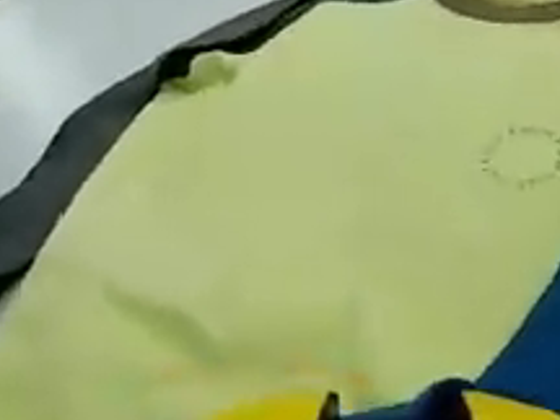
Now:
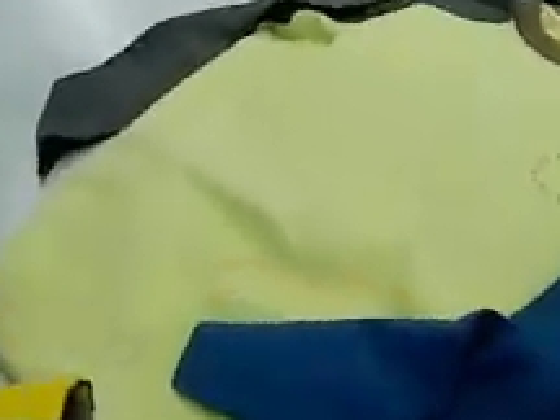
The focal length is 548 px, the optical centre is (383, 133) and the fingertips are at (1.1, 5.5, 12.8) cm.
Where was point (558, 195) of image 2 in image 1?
[520, 181]
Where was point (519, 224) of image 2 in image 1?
[479, 234]
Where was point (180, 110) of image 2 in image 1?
[89, 210]
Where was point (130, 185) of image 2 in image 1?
[51, 313]
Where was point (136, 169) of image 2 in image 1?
[53, 294]
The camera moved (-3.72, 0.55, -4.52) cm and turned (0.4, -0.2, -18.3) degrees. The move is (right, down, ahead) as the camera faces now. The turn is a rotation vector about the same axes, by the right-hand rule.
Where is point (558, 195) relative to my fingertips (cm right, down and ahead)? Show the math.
In image 1: (520, 181)
Lens distortion: too large to triangulate
Estimated depth ≈ 23.2 cm
Right of the camera ≈ 7.7 cm
Down from the camera ≈ 2.7 cm
Offset = (right, down, depth) - fingertips = (7.7, 2.7, 23.2) - (1.1, 5.5, 12.8) = (6.6, -2.8, 10.4) cm
Between the fingers? no
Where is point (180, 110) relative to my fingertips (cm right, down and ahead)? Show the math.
In image 1: (89, 210)
Lens distortion: too large to triangulate
Estimated depth ≈ 28.7 cm
Right of the camera ≈ -11.2 cm
Down from the camera ≈ -1.3 cm
Offset = (right, down, depth) - fingertips = (-11.2, -1.3, 28.7) - (1.1, 5.5, 12.8) = (-12.3, -6.8, 15.9) cm
Between the fingers? no
